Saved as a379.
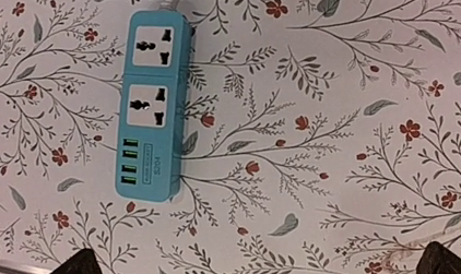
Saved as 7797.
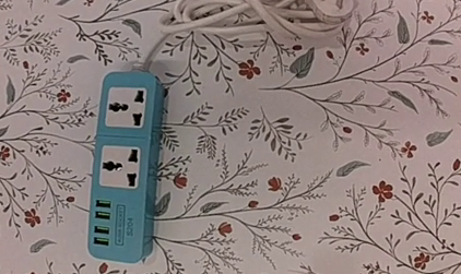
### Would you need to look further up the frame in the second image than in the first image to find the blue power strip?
No.

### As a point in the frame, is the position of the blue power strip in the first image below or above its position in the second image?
Above.

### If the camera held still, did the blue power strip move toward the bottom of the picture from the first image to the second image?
Yes.

